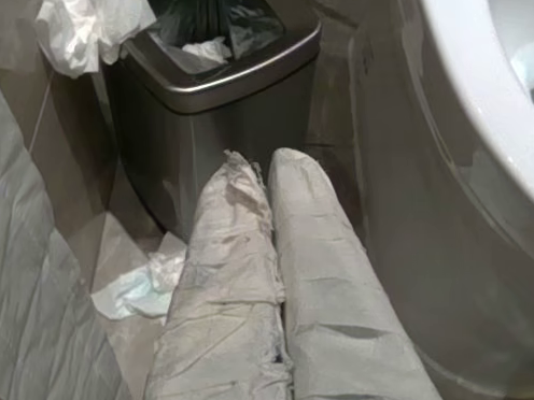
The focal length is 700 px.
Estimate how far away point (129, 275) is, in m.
0.871
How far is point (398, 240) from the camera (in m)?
0.787
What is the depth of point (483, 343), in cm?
73.5
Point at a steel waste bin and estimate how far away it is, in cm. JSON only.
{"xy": [208, 80], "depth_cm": 63.2}
